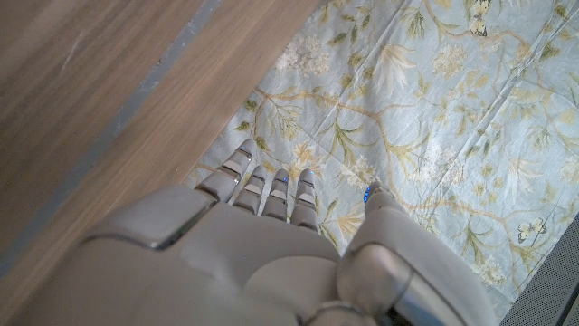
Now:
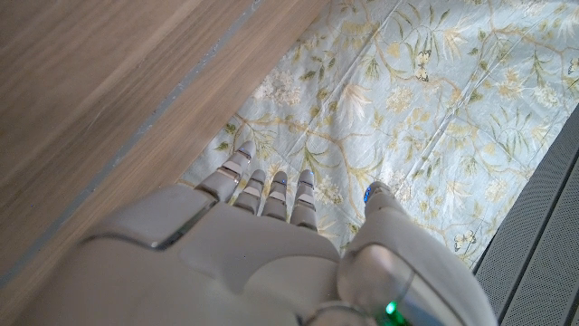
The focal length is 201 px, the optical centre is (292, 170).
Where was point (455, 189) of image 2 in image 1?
[520, 168]
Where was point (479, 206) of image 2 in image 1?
[551, 189]
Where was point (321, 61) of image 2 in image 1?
[353, 19]
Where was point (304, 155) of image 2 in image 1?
[335, 132]
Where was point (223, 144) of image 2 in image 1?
[243, 123]
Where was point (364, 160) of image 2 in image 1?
[406, 136]
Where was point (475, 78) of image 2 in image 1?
[549, 28]
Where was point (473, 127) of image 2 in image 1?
[546, 90]
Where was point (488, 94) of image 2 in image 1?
[566, 48]
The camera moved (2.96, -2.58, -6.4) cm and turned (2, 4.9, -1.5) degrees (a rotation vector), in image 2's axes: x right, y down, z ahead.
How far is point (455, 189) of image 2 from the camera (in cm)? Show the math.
Same point in image 1: (520, 168)
Lens distortion: small
Without the rotation = (520, 168) rotated by (-2, -4.9, 1.5) degrees = (484, 180)
Disparity in x = 484 - 455 = 29 px
Pixels from centre = 484 - 292 = 192 px
Depth = (focal length × move right - pixels from centre × move ahead) / disparity = (201 × 2.96 - 192 × (-6.4)) / 29 = (594.96 - (-1228.8)) / 29 = 1823.76 / 29 = 62.9 cm
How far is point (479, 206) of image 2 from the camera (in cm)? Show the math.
Same point in image 1: (551, 189)
Lens distortion: small
Without the rotation = (551, 189) rotated by (-2, -4.9, 1.5) degrees = (510, 200)
Disparity in x = 510 - 479 = 31 px
Pixels from centre = 510 - 292 = 218 px
Depth = (focal length × move right - pixels from centre × move ahead) / disparity = (201 × 2.96 - 218 × (-6.4)) / 31 = (594.96 - (-1395.2)) / 31 = 1990.16 / 31 = 64.2 cm
